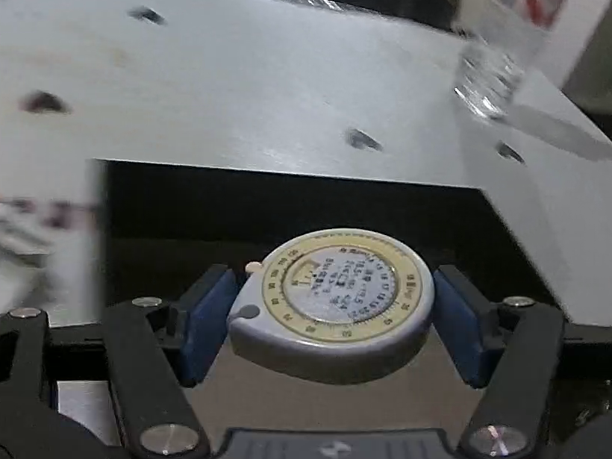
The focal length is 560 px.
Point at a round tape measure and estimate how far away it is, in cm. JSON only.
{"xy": [336, 305], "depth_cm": 12.3}
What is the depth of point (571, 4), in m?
1.822
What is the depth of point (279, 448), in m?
0.059
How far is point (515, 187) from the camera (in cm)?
45.6
